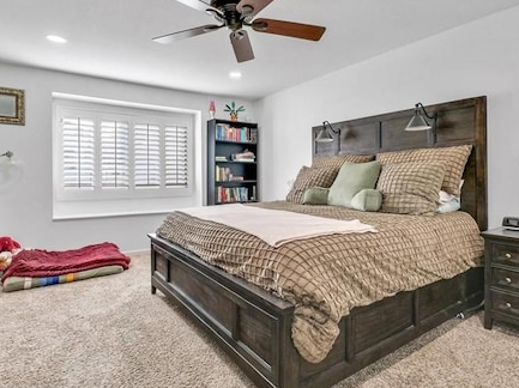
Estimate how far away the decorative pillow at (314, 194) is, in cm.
328.7
